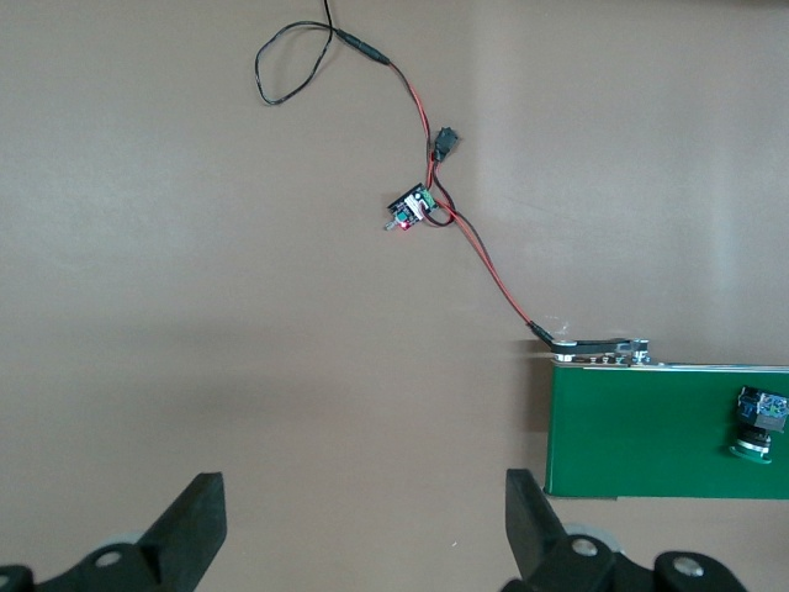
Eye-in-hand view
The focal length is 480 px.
Measured along the approach axis, the fingertips are short of the small circuit board at [409, 209] by 41.4 cm.
The side of the gripper that the small circuit board at [409, 209] is on is the right.
